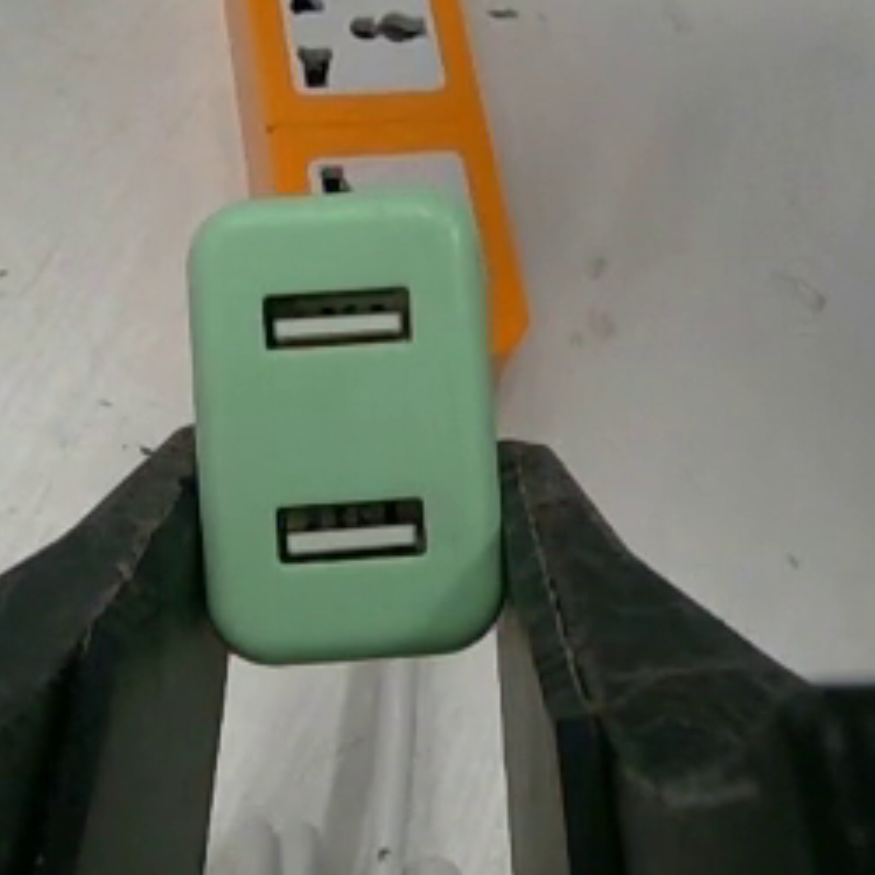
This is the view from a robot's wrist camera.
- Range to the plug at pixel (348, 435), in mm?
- It's 116 millimeters away.
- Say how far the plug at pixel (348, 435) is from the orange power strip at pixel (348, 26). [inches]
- roughly 8.0 inches
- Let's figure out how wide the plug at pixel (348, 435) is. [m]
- Looks like 0.025 meters.
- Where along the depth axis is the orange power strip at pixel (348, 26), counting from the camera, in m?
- Roughly 0.305 meters from the viewpoint.
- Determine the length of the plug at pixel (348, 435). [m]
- It measures roughly 0.039 meters.
